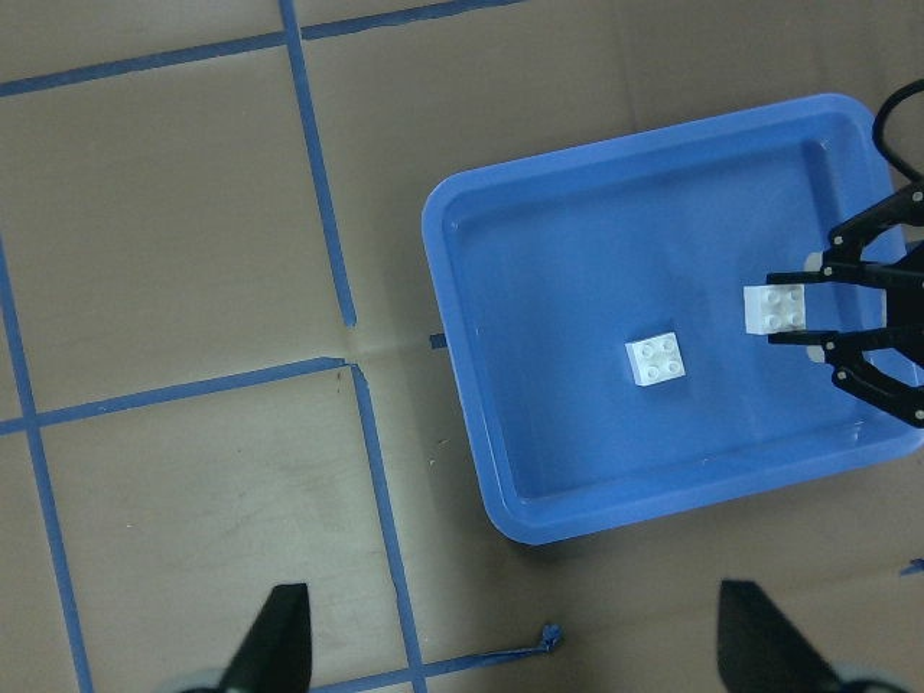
Q1. Guess how far the blue tray @ x=582, y=251 is from the lens. [meters]
A1. about 0.498 metres

Q2. the move, not forward, that aims the claw at the blue tray @ x=582, y=251? [meters]
A2. right: 0.074 metres; up: 0.093 metres

